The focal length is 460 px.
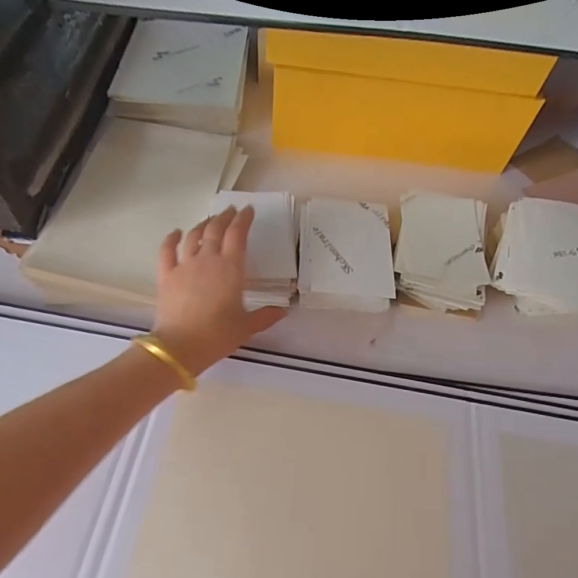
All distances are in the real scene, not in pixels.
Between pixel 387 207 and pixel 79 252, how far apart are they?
1.113 ft

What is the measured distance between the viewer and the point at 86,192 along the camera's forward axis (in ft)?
1.711

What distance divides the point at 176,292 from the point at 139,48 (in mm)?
437

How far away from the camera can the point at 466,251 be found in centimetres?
46.4

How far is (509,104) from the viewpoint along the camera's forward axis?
1.729ft

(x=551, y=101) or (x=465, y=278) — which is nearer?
(x=465, y=278)

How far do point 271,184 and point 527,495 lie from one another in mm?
485

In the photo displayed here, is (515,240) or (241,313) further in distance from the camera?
(515,240)

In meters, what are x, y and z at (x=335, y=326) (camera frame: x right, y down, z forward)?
(0.046, 0.037, 0.457)

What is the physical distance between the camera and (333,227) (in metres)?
0.471

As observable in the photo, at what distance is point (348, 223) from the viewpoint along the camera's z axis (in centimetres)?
47.5

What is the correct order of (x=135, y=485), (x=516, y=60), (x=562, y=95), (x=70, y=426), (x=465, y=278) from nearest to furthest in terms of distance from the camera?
(x=70, y=426) < (x=135, y=485) < (x=465, y=278) < (x=516, y=60) < (x=562, y=95)

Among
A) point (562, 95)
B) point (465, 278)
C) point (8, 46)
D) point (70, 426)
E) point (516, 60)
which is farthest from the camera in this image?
point (562, 95)

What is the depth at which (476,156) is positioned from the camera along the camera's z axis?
0.571 meters

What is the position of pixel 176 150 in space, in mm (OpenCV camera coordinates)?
(-145, -179, 596)

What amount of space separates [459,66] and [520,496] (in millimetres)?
512

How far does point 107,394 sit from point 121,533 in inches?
4.68

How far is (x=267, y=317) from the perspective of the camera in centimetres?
41.6

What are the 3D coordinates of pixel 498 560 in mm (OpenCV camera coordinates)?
(156, 203, 343)

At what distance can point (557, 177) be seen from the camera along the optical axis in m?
0.615

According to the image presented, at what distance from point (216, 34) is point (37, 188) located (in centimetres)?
35.0

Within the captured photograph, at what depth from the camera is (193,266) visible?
383 mm
